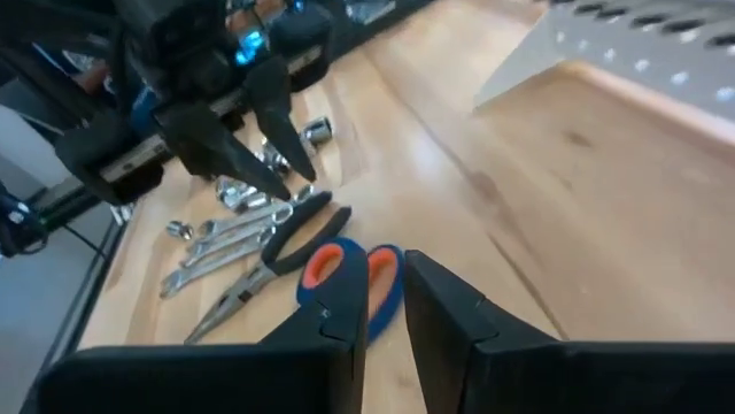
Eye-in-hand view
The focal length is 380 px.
Question: Would moving the gripper 90 millimeters in its pointing direction leave it still before the silver wrench at (187, 275)?
Answer: Yes

Question: Teleop check: in the wrist view, should I jog up or down to line up with the silver wrench at (187, 275), and how far?
Answer: Down by 123 millimeters

Question: How much left-right adjustment before the fingers are lined up with the silver wrench at (187, 275)?
Answer: Left by 171 millimeters

